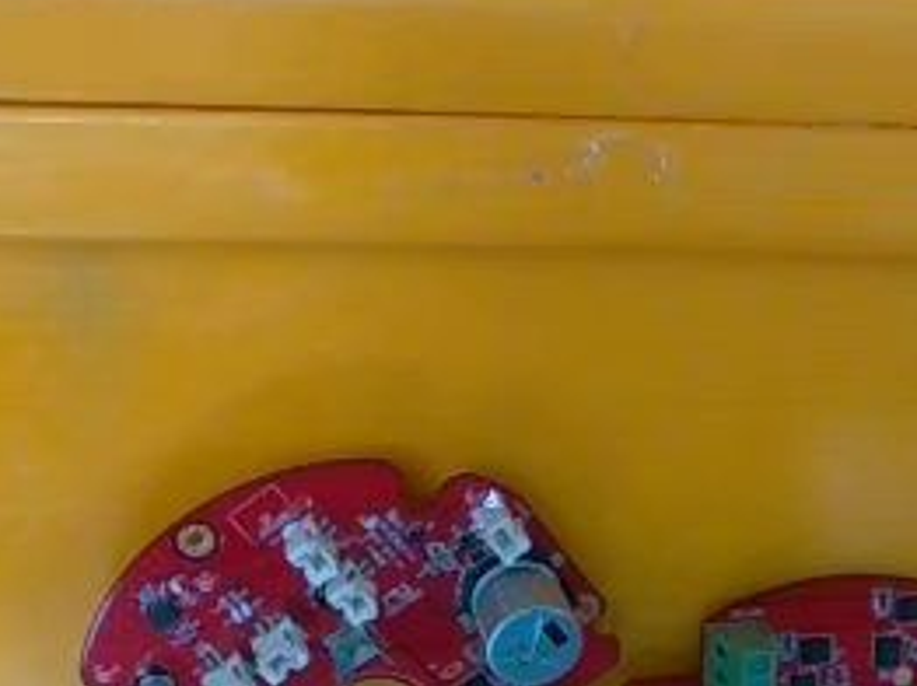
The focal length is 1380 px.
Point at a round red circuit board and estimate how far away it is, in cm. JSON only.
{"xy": [236, 649], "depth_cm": 23.6}
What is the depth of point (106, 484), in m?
0.237
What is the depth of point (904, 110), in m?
0.157
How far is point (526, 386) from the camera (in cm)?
23.4
